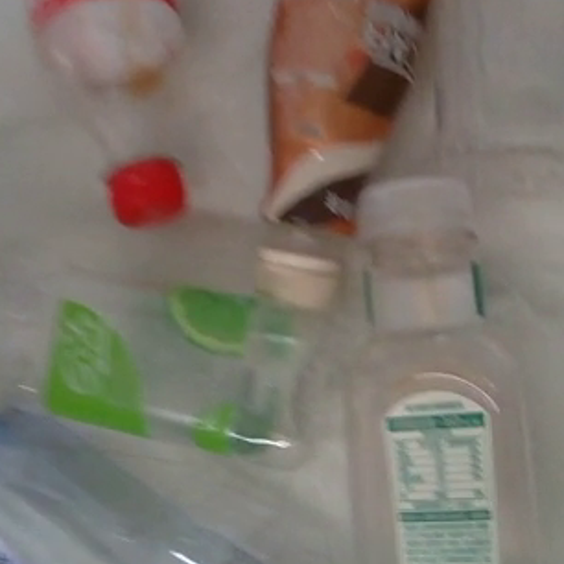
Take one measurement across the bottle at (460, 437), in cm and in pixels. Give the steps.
Real size ≈ 5.6 cm
Endpoints: (348, 448), (526, 432)
Size in pixels = √((526 − 348)² + (448 − 432)²) = 179 px
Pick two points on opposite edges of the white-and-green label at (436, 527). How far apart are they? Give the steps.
Real size ≈ 2.9 cm
Endpoints: (396, 530), (495, 523)
Size in pixels = √((495 − 396)² + (530 − 523)²) = 99 px
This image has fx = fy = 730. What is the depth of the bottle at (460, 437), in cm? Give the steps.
Depth = focal length × real size / size in pixels = 730 × 5.6 / 179 = 22.8 cm
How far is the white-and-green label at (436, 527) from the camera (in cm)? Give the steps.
Depth = focal length × real size / size in pixels = 730 × 2.9 / 99 = 21.4 cm
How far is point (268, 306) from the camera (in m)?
0.243
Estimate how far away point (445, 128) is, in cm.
24.9
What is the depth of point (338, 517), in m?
0.278
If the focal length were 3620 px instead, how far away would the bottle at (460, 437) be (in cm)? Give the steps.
Depth = focal length × real size / size in pixels = 3620 × 5.6 / 179 = 113.3 cm
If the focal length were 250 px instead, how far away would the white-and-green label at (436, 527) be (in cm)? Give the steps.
Depth = focal length × real size / size in pixels = 250 × 2.9 / 99 = 7.3 cm
